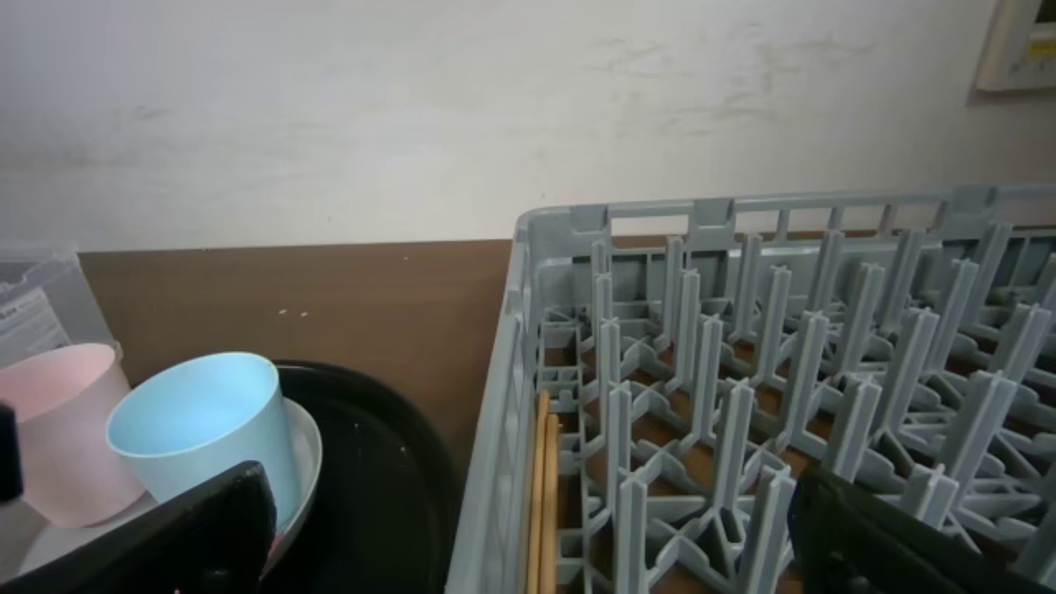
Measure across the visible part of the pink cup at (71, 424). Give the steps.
Real size ≈ 10.1 cm
Edges: (54, 350), (95, 521)
Size in the image = √((95 - 54)² + (521 - 350)²) = 176 px
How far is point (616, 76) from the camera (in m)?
0.539
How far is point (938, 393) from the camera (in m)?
0.333
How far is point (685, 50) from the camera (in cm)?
52.1
